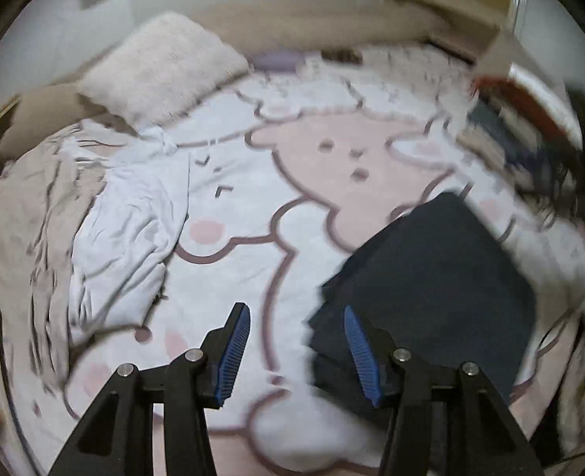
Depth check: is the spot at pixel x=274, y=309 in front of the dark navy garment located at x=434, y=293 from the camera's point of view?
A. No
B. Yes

A

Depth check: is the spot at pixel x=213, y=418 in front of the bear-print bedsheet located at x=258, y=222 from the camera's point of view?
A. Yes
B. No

A

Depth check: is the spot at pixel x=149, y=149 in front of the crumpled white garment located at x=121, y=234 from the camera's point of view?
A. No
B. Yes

A

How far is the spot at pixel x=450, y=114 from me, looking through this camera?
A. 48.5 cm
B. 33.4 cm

A

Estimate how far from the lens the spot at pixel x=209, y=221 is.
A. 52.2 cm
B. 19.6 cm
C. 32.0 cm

C

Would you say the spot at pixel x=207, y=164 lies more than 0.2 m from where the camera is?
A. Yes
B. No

A

